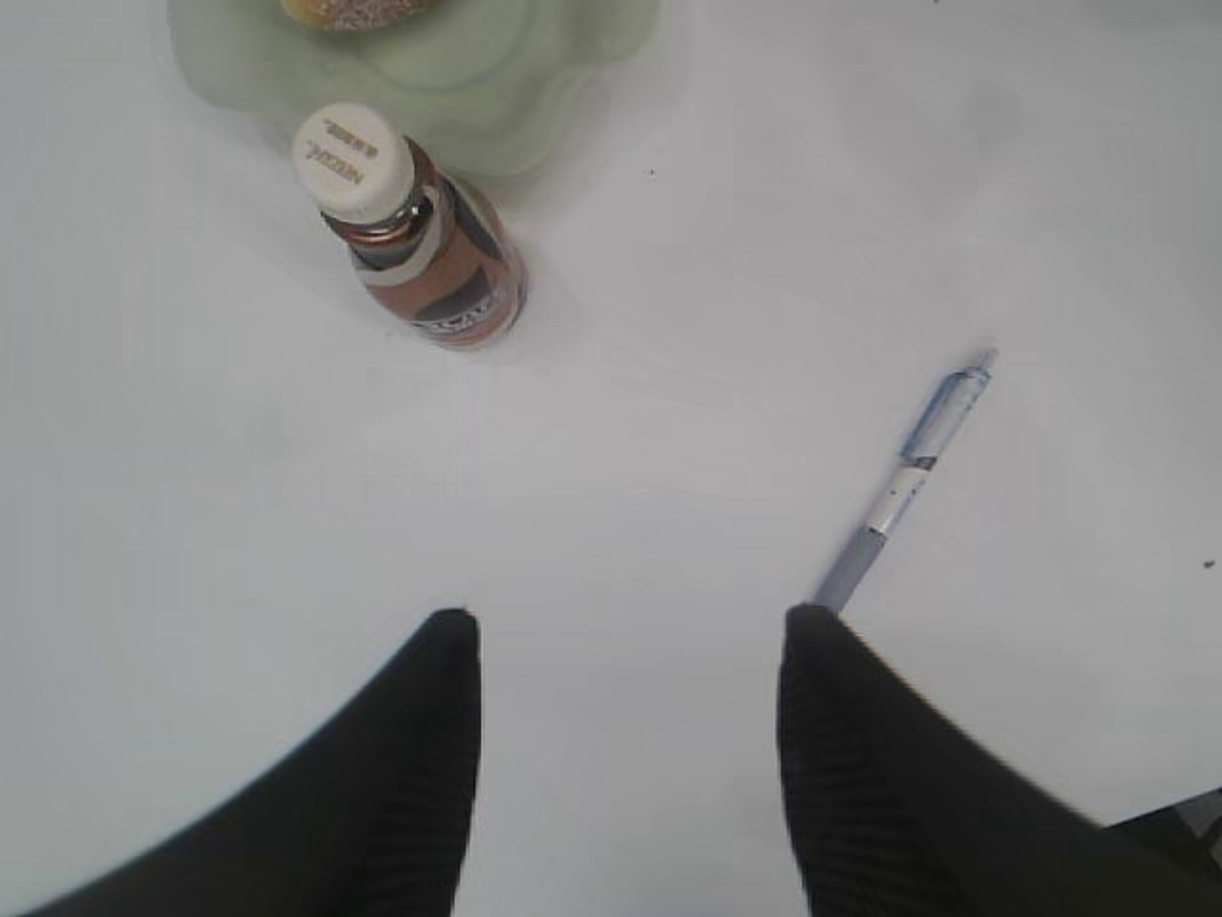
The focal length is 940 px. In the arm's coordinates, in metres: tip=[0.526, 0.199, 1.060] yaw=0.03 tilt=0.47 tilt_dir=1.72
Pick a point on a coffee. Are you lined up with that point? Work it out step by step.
Coffee: at (422, 251)
Where the gripper would land: (661, 566)
Gap right in the image ≈ -0.078 m
Gap up in the image ≈ 0.108 m
Image right, in the arm's axes = (cos(yaw), sin(yaw)) = (cos(0.03), sin(0.03)) = (1.000, 0.030)
Image up, in the arm's axes = (-sin(yaw), cos(yaw)) = (-0.030, 1.000)
Move = gap right * image right + gap up * image up = -0.078 * (1.000, 0.030) + 0.108 * (-0.030, 1.000) = (-0.081, 0.106) m
New position = tip + move = (0.526, 0.199) + (-0.081, 0.106) = (0.445, 0.305) m
Length of the move = sqrt((-0.081)^2 + 0.106^2) = 0.133 m
Lined up (within 0.02 m)? 0.133 >= 0.02, so no
